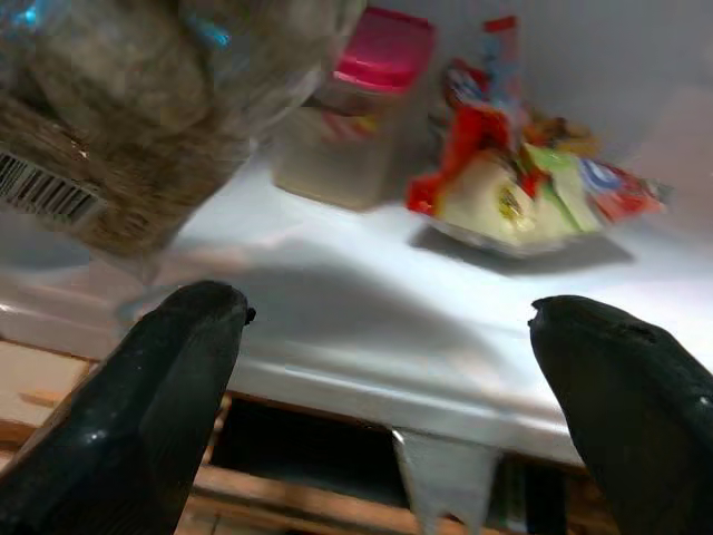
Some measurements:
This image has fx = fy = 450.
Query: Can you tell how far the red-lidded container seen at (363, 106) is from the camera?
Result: approximately 17.7cm
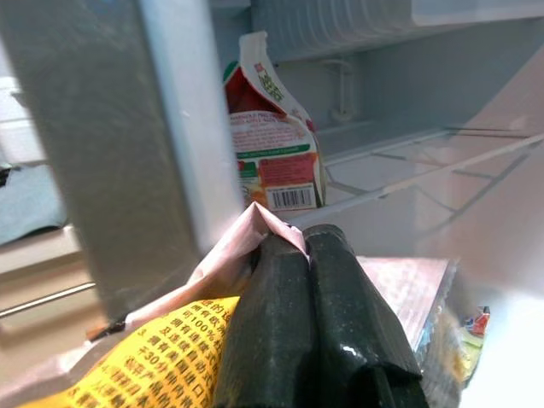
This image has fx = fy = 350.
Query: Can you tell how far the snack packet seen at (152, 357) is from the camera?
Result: approximately 6.2cm
